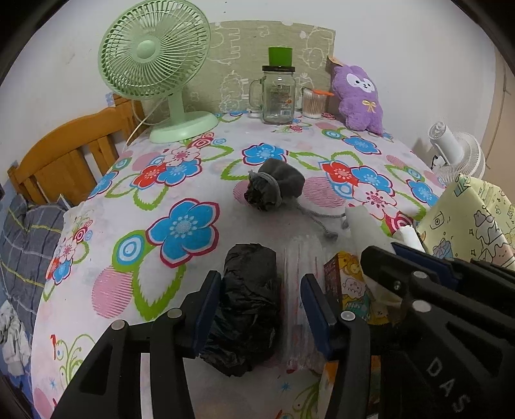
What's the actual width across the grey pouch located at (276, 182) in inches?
2.6
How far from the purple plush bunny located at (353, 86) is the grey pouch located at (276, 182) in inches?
16.5
